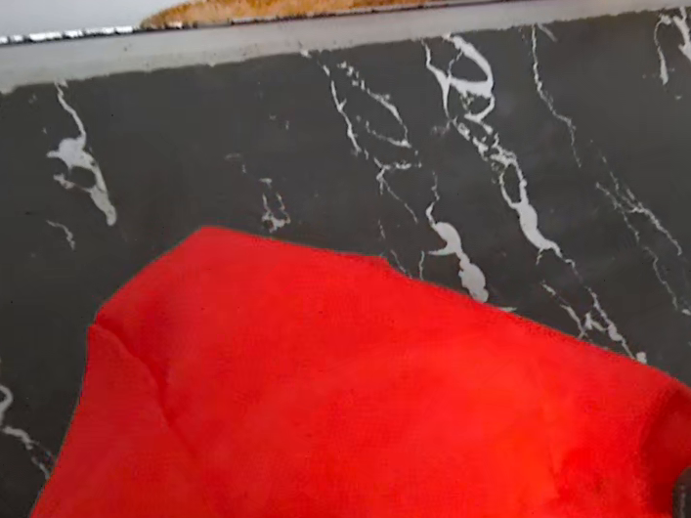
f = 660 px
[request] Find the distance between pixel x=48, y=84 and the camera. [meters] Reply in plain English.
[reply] Seen from the camera, pixel x=48, y=84 lies at a depth of 0.207 meters.
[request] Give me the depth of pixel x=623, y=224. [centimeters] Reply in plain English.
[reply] In camera coordinates, pixel x=623, y=224 has a depth of 23.7 centimeters.
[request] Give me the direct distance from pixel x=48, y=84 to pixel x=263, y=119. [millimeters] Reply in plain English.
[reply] Pixel x=48, y=84 and pixel x=263, y=119 are 57 millimeters apart.
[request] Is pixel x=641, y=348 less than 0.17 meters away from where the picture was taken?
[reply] no
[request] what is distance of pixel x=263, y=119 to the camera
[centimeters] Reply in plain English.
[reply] The range from the camera to pixel x=263, y=119 is 21.8 centimeters.
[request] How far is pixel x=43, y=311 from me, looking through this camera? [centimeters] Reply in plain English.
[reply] Measured from the camera, pixel x=43, y=311 is 17.5 centimeters away.
